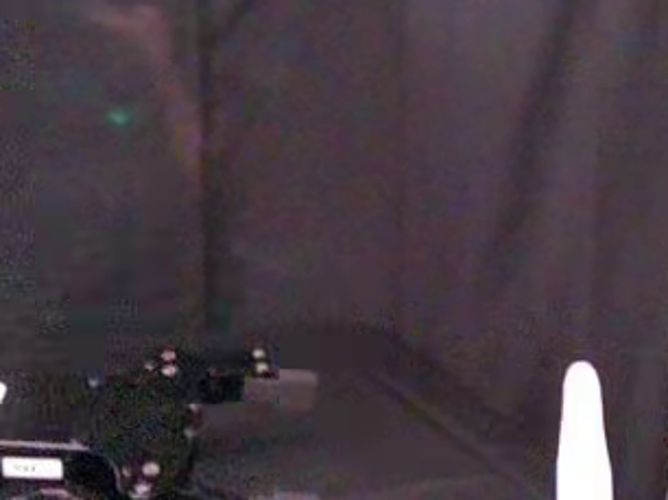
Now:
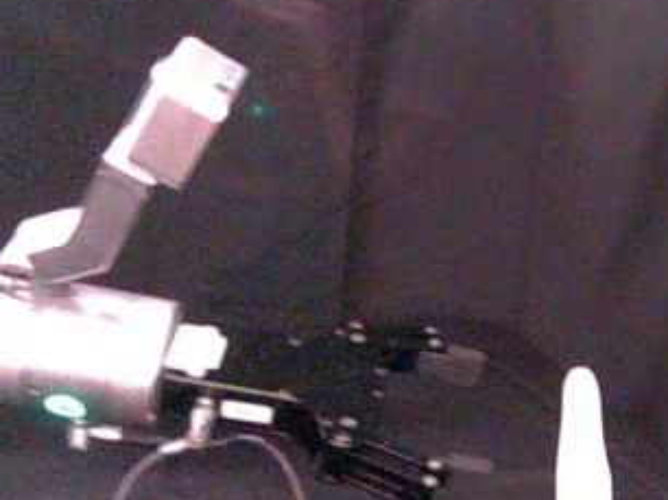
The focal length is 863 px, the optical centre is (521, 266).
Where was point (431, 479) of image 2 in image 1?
out of view
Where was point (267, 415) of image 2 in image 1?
[56, 470]
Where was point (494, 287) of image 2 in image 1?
[369, 290]
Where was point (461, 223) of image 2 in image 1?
[327, 227]
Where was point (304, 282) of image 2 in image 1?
[160, 302]
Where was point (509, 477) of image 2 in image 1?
[377, 497]
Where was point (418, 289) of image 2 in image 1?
[287, 299]
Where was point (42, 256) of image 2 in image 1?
out of view
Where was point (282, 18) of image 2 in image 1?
[106, 18]
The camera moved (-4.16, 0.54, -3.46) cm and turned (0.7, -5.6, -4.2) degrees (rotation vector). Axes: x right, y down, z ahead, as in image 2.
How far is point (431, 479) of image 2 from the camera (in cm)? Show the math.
Match in image 1: out of view, so can't triangulate
Depth: about 37.6 cm
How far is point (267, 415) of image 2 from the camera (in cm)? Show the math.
Match in image 1: (56, 470)
Lens distortion: small
With the camera's turn undone = (56, 470) rotated by (-0.7, 5.6, 4.2) degrees = (145, 441)
Disparity in x = 145 - 267 = -122 px
Pixels from centre = 145 - 521 = -376 px
Depth = (focal length * move right - pixels from centre * move ahead) / disparity = (863 * (-4.16) - (-376) * (-3.46)) / (-122) = (-3590.08 - 1300.96) / (-122) = -4891.04 / (-122) = 40.1 cm
